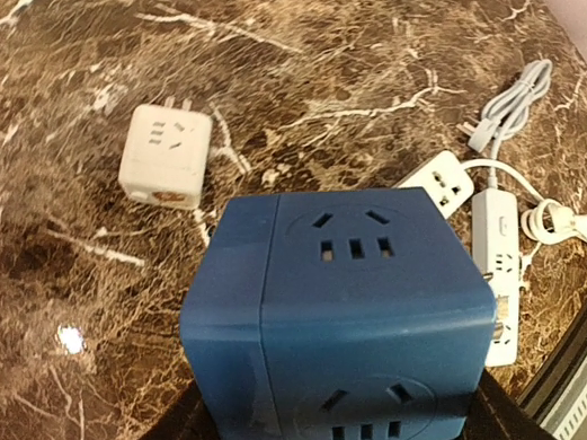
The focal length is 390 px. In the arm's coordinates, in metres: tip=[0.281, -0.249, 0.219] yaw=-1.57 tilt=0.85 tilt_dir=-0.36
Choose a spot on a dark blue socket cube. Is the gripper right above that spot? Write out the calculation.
Dark blue socket cube: pixel (338, 323)
Spot straight below the gripper: (346, 380)
Error right in the picture ≈ -0.015 m
Error up in the picture ≈ 0.017 m
Picture right, in the arm's axes = (cos(yaw), sin(yaw)) = (cos(-1.57), sin(-1.57)) = (0.001, -1.000)
Picture up, in the arm's axes = (-sin(yaw), cos(yaw)) = (1.000, 0.001)
Move = error right × picture right + error up × picture up = -0.015 × (0.001, -1.000) + 0.017 × (1.000, 0.001) = (0.017, 0.015) m
Target = tip + move = (0.281, -0.249) + (0.017, 0.015) = (0.298, -0.234) m
Distance to move = √(0.017² + 0.015²) = 0.023 m
Lined up (within 0.02 m)? 0.023 ≥ 0.02, so no
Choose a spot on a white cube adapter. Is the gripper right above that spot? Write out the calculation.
White cube adapter: pixel (162, 167)
Spot straight below the gripper: (346, 380)
Error right in the picture ≈ -0.068 m
Error up in the picture ≈ 0.106 m
Picture right, in the arm's axes = (cos(yaw), sin(yaw)) = (cos(-1.57), sin(-1.57)) = (0.001, -1.000)
Picture up, in the arm's axes = (-sin(yaw), cos(yaw)) = (1.000, 0.001)
Move = error right × picture right + error up × picture up = -0.068 × (0.001, -1.000) + 0.106 × (1.000, 0.001) = (0.106, 0.068) m
Target = tip + move = (0.281, -0.249) + (0.106, 0.068) = (0.387, -0.181) m
Distance to move = √(0.106² + 0.068²) = 0.126 m
Lined up (within 0.02 m)? 0.126 ≥ 0.02, so no
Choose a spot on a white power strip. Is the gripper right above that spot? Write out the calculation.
White power strip: pixel (441, 176)
Spot straight below the gripper: (346, 380)
Error right in the picture ≈ 0.161 m
Error up in the picture ≈ 0.136 m
Picture right, in the arm's axes = (cos(yaw), sin(yaw)) = (cos(-1.57), sin(-1.57)) = (0.001, -1.000)
Picture up, in the arm's axes = (-sin(yaw), cos(yaw)) = (1.000, 0.001)
Move = error right × picture right + error up × picture up = 0.161 × (0.001, -1.000) + 0.136 × (1.000, 0.001) = (0.136, -0.161) m
Target = tip + move = (0.281, -0.249) + (0.136, -0.161) = (0.417, -0.410) m
Distance to move = √(0.136² + (-0.161)²) = 0.211 m
Lined up (within 0.02 m)? 0.211 ≥ 0.02, so no
